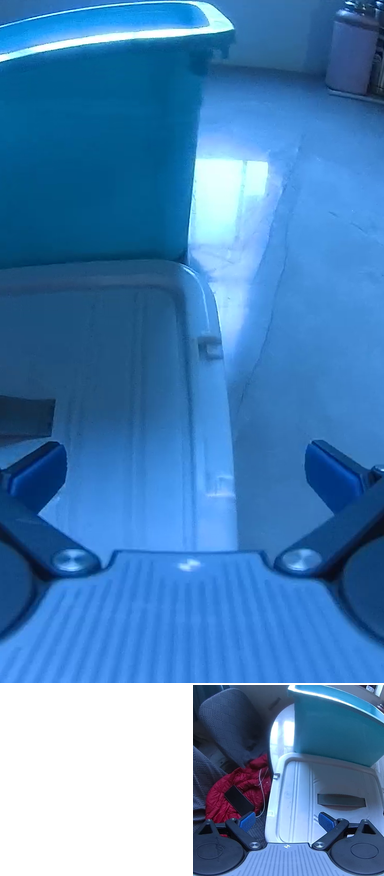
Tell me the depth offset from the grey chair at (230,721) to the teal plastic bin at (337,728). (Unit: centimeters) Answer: -32.2
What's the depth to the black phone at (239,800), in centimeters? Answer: 50.2
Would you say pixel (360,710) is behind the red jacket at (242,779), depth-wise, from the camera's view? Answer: Nope
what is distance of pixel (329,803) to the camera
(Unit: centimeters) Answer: 20.6
